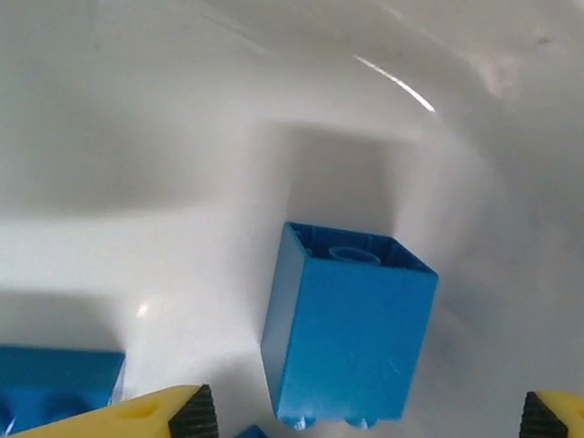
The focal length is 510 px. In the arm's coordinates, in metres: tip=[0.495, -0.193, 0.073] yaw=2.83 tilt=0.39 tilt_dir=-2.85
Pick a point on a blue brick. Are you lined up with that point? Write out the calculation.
Blue brick: pixel (348, 328)
Spot straight below the gripper: (337, 357)
Offset right in the picture ≈ 0.002 m
Offset up in the picture ≈ 0.007 m
Picture right, in the arm's axes = (cos(yaw), sin(yaw)) = (cos(2.83), sin(2.83)) = (-0.952, 0.307)
Picture up, in the arm's axes = (-sin(yaw), cos(yaw)) = (-0.307, -0.952)
Move = offset right × picture right + offset up × picture up = 0.002 × (-0.952, 0.307) + 0.007 × (-0.307, -0.952) = (-0.004, -0.006) m
Goal = tip + move = (0.495, -0.193) + (-0.004, -0.006) = (0.491, -0.199) m
Distance to move = √((-0.004)² + (-0.006)²) = 0.007 m
Lined up (within 0.02 m)? 0.007 < 0.02, so yes
